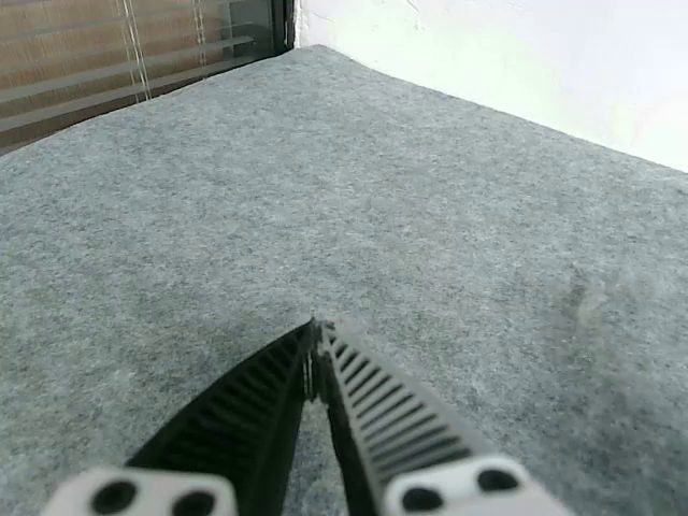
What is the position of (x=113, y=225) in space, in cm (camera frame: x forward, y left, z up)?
(30.7, 14.6, 2.2)

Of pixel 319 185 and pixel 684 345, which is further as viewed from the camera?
pixel 319 185

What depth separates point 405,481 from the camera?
76mm

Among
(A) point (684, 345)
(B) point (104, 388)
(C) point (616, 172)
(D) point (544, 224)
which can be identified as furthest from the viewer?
(C) point (616, 172)

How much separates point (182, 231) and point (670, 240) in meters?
0.317

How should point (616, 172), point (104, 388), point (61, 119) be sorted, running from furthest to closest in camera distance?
1. point (61, 119)
2. point (616, 172)
3. point (104, 388)

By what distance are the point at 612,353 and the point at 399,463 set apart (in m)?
0.207

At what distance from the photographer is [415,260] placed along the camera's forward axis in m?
0.294

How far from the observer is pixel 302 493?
19.0cm

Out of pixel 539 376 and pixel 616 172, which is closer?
pixel 539 376

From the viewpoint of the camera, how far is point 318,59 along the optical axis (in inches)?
20.72

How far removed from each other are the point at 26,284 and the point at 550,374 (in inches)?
10.99

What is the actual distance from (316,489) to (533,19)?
1.299 ft

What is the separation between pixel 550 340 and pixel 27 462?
24.4 cm

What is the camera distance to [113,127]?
400 millimetres

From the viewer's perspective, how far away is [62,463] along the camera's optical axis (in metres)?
0.194

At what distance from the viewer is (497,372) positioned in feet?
0.772

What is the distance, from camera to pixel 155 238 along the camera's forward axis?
0.300 meters

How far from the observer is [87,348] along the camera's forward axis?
0.776 ft

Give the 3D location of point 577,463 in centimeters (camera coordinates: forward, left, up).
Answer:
(20.3, -9.7, -8.5)

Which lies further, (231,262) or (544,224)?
(544,224)

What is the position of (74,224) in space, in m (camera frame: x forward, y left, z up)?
(0.307, 0.170, 0.022)

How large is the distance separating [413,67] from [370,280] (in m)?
0.302
